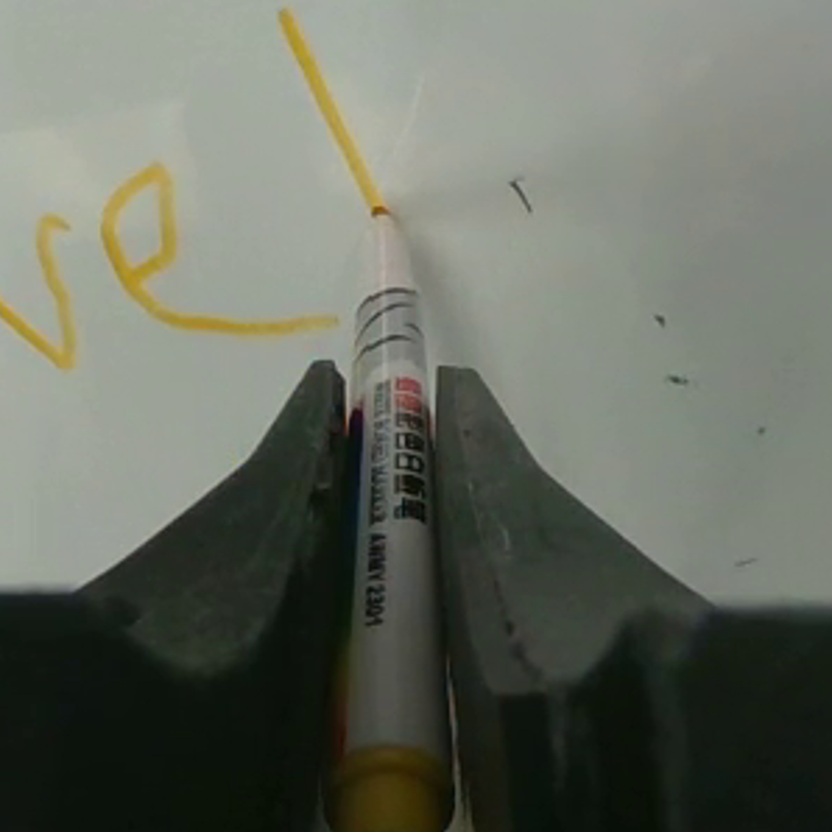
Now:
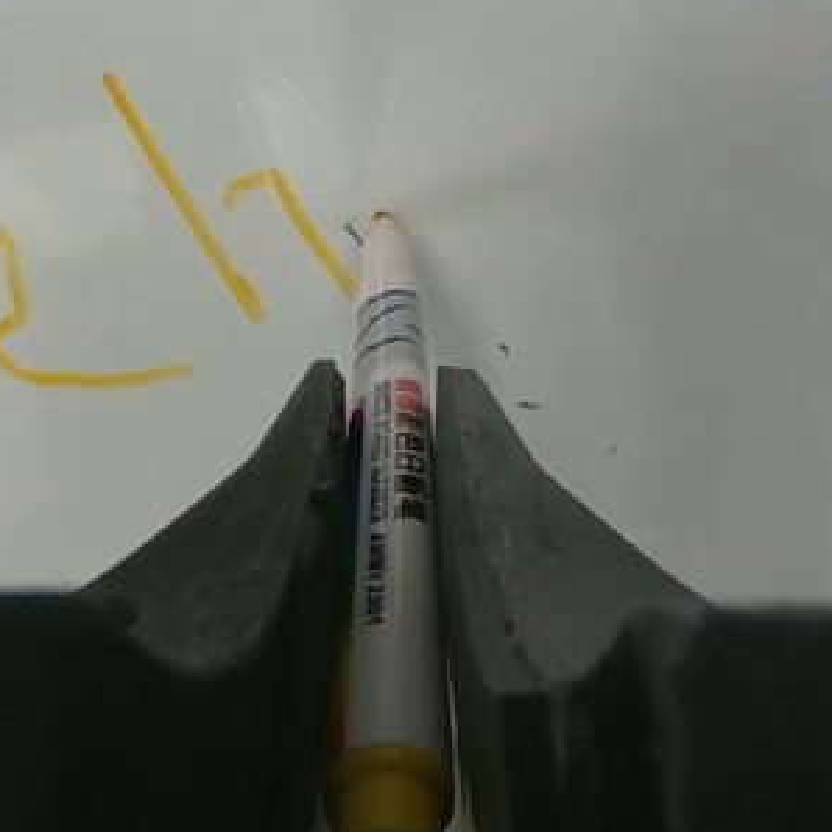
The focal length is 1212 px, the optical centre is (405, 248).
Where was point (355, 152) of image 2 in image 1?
[531, 105]
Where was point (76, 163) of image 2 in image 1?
[242, 101]
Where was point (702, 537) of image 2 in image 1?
out of view
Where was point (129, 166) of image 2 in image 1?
[296, 107]
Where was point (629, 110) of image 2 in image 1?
[821, 77]
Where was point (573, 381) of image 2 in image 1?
[730, 357]
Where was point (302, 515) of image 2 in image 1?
on the gripper
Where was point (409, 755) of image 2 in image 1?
on the gripper
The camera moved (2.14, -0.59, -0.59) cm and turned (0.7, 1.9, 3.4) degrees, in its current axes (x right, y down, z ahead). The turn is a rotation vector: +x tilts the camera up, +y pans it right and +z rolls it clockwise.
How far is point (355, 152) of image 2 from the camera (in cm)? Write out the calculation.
Same point in image 1: (531, 105)
Lens distortion: small
With the camera's turn undone = (531, 105) rotated by (-0.7, -1.9, -3.4) degrees = (482, 114)
Disparity in x = 482 - 355 = 127 px
Pixels from centre = 482 - 405 = 77 px
Depth = (focal length · move right - pixels from centre · move ahead) / disparity = (1212 · 2.14 - 77 · (-0.59)) / 127 = (2593.68 - (-45.43)) / 127 = 2639.11 / 127 = 20.8 cm
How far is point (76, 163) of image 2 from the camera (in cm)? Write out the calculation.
Same point in image 1: (242, 101)
Lens distortion: small
With the camera's turn undone = (242, 101) rotated by (-0.7, -1.9, -3.4) degrees = (193, 126)
Disparity in x = 193 - 76 = 117 px
Pixels from centre = 193 - 405 = -212 px
Depth = (focal length · move right - pixels from centre · move ahead) / disparity = (1212 · 2.14 - (-212) · (-0.59)) / 117 = (2593.68 - 125.08) / 117 = 2468.6 / 117 = 21.1 cm
